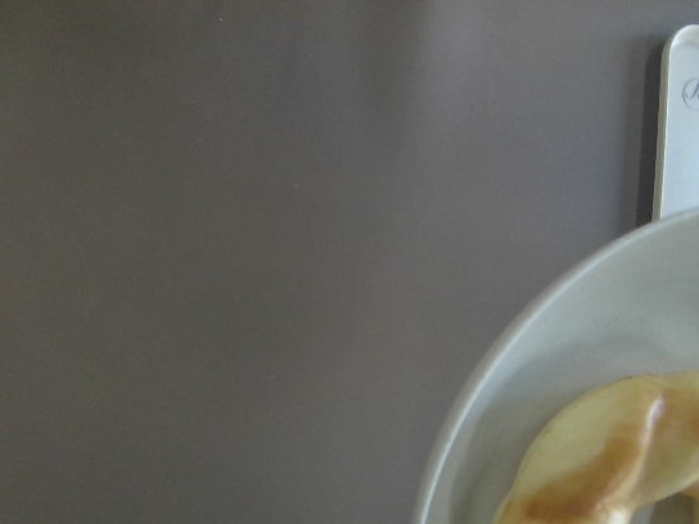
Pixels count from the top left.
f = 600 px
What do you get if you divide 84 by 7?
Dividing 84 by 7 gives 12.
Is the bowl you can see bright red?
No, it's pale grey or white.
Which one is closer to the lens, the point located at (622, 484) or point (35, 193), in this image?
the point located at (622, 484)
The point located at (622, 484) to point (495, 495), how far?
37 millimeters
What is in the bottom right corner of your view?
A bowl with a shiny yellow-and-brown item inside.
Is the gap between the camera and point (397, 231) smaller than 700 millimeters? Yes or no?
yes
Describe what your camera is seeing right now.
A plain dark grey surface fills most of the view. At the lower right is part of a pale round container holding something glossy, yellow and brown. Behind it, at the right edge, is part of a white object with a rounded corner and a small dark marking.
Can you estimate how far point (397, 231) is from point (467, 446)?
227 millimeters
